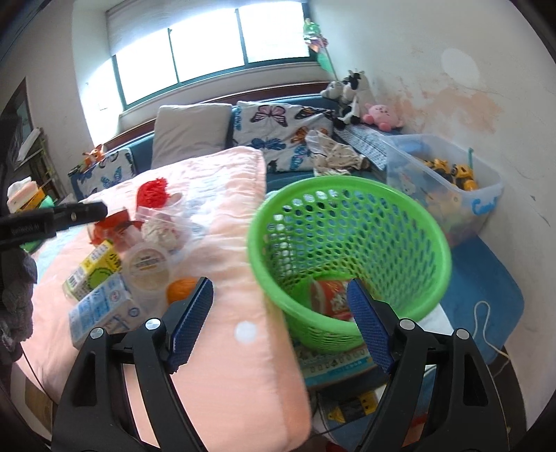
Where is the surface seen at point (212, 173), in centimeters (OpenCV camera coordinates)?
(-16.1, -12.2, 49.0)

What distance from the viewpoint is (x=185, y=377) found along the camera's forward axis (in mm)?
147

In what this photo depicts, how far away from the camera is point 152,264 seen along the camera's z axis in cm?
22.9

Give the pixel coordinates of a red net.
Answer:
(152, 191)

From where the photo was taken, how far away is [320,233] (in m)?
0.404

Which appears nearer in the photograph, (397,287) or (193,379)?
(193,379)

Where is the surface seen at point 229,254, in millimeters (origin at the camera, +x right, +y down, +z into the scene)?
(-62, 38, 261)

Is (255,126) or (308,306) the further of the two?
(255,126)

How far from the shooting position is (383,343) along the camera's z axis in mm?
67

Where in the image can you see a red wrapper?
[330,296]

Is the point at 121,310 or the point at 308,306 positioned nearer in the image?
the point at 121,310

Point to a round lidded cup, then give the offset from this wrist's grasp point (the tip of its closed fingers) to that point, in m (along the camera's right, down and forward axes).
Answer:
(148, 266), offset (-0.164, 0.015, 0.097)

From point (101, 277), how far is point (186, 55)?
2.230m

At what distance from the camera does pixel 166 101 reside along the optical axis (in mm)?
1579

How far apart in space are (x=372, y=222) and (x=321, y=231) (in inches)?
3.88

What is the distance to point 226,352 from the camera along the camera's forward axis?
0.167 metres

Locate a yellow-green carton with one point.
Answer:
(92, 269)

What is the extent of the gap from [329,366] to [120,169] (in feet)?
5.160

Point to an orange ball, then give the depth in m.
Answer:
(181, 290), 0.204 m

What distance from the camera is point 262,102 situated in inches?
45.43

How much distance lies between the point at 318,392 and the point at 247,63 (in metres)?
2.313

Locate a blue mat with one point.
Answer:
[483, 296]

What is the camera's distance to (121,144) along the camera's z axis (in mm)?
1360
